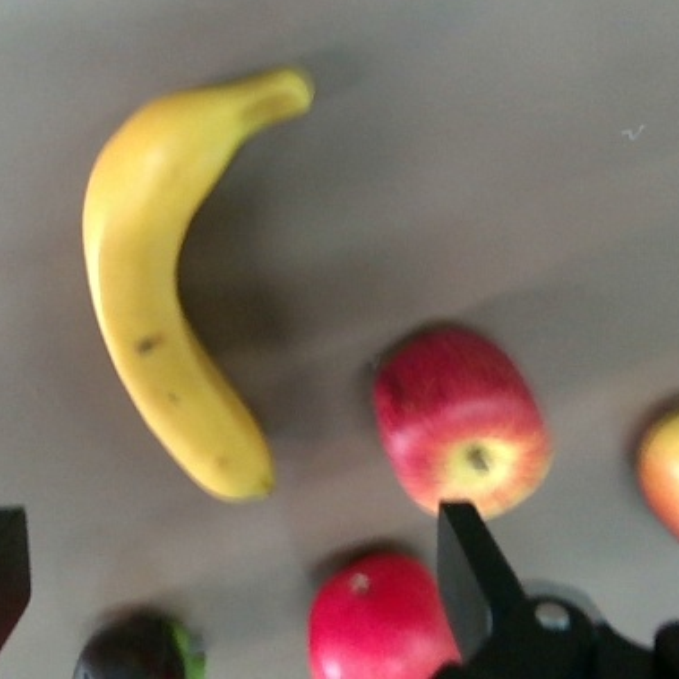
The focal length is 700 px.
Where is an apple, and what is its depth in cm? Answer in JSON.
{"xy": [464, 436], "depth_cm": 25.8}
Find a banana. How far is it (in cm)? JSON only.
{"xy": [165, 158], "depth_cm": 23.0}
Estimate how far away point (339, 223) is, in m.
0.281
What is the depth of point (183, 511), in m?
0.343
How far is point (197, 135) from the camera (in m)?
0.231
